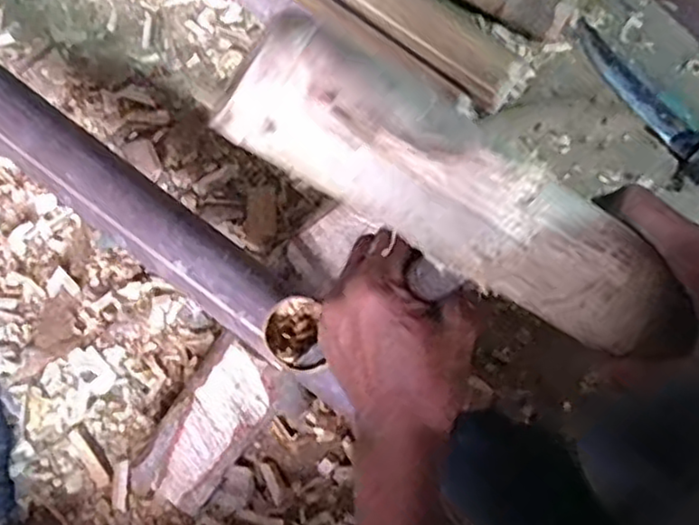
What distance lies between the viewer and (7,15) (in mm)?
675

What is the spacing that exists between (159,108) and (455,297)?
0.406 meters

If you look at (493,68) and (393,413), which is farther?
(493,68)

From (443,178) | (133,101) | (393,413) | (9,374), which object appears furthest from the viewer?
(133,101)

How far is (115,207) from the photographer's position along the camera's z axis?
0.548 meters

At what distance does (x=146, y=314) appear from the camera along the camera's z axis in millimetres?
632

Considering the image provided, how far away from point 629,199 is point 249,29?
0.462 metres

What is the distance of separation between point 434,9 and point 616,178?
0.239 metres

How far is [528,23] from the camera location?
674mm

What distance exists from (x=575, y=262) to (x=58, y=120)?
0.442 metres

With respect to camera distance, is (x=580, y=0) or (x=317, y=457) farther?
(x=580, y=0)

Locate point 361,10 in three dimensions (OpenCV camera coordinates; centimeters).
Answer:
(1.1, -24.2, 65.1)

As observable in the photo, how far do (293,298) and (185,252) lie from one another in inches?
3.82

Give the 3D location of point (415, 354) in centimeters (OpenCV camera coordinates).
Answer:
(3.6, 5.0, 38.7)

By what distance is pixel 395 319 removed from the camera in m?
0.389

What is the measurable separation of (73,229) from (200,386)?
0.206m

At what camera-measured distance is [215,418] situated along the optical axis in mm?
571

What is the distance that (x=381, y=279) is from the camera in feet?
1.288

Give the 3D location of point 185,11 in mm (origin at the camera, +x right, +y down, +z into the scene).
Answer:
(-170, -260, 690)

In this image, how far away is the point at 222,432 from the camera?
57.0 cm

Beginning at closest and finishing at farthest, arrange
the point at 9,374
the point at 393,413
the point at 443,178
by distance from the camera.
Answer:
the point at 443,178
the point at 393,413
the point at 9,374

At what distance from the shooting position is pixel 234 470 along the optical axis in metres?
0.608

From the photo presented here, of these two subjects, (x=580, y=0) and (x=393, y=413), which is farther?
(x=580, y=0)
